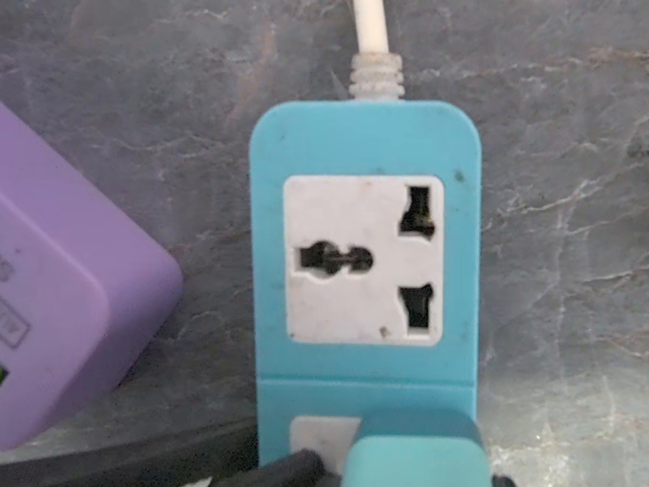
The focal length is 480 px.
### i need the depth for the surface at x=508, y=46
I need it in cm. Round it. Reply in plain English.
From the viewpoint of this photo, the surface at x=508, y=46 is 12 centimeters away.

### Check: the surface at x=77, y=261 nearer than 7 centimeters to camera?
no

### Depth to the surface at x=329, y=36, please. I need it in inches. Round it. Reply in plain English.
The camera sees the surface at x=329, y=36 at a depth of 5 inches.

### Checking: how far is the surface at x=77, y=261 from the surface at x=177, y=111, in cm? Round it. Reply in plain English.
The actual distance between the surface at x=77, y=261 and the surface at x=177, y=111 is close to 5 centimeters.

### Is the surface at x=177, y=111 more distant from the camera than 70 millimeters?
yes

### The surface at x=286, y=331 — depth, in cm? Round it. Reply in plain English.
Along the camera's viewing axis, the surface at x=286, y=331 is 11 centimeters out.

